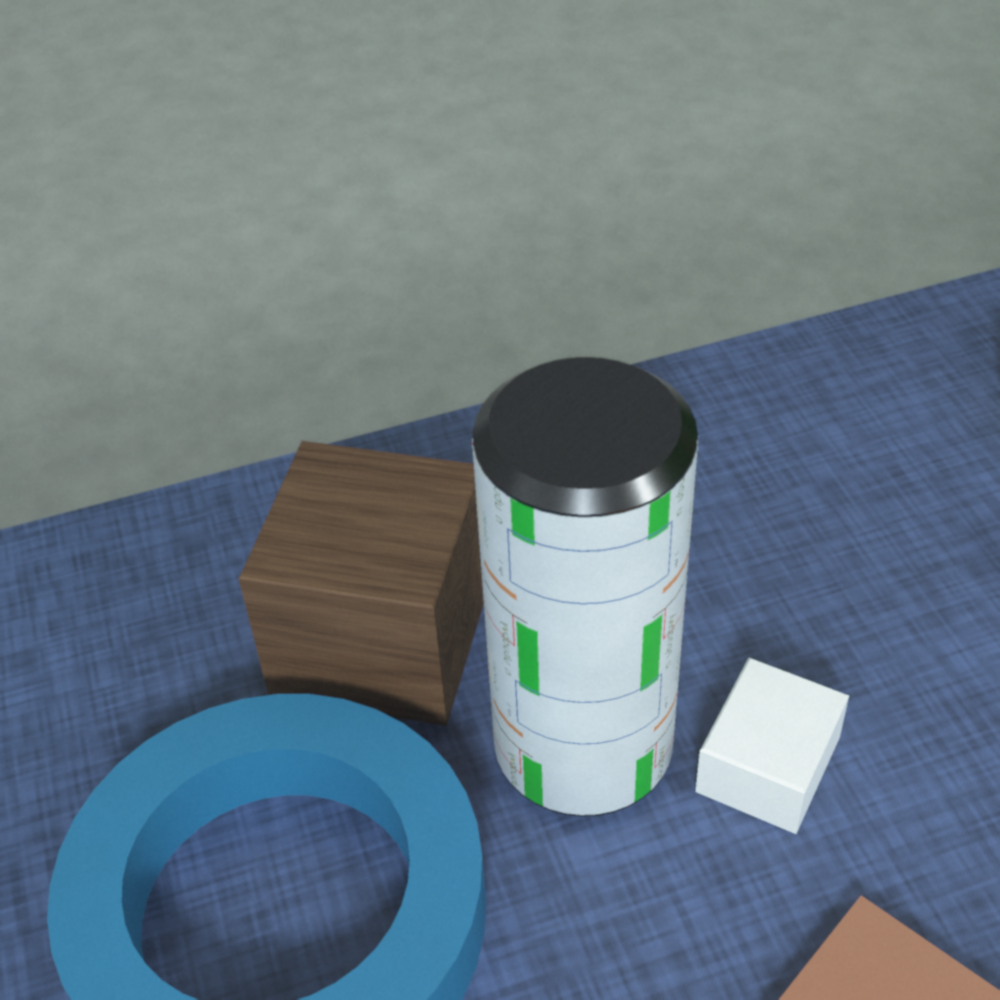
The distance of the block at (771,744) from the can at (584,577) is about 0.102 meters.
The distance from the camera to the point at (501,609) is 0.367 meters.
The point at (501,609) lies at a distance from the point at (710,693) of about 0.110 meters.
From the lens, the point at (557,192) is about 2.226 meters away.
Taking depth into account, the point at (907,236) and the point at (659,621) are 1.881 meters apart.
The 3D distance between the point at (557,192) and the point at (303,430) comes to 0.613 meters.
